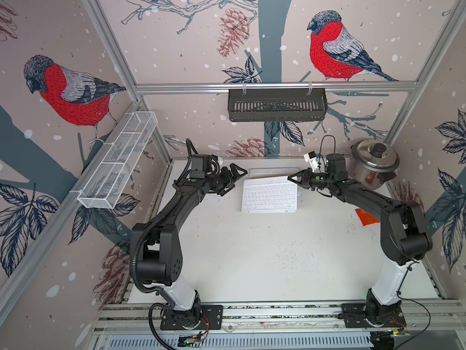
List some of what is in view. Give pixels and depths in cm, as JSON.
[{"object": "black hanging wire basket", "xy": [287, 104], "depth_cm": 107.8}]
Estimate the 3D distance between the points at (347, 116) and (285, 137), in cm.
32.1
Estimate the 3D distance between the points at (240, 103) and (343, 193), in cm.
56.8
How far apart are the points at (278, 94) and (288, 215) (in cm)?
53.5
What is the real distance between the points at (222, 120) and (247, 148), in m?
0.215
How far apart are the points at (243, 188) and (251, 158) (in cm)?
33.4
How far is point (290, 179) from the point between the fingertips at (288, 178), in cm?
1.8
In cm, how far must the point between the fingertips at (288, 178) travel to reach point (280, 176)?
3.1
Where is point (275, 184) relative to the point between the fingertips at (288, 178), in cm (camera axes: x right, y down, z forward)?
-5.3, 2.8, 0.9
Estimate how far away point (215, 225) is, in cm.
97.4
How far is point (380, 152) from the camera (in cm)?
96.5
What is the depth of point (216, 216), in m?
1.007
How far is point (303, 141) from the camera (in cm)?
120.6
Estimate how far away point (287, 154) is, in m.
1.268
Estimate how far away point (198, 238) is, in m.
0.951
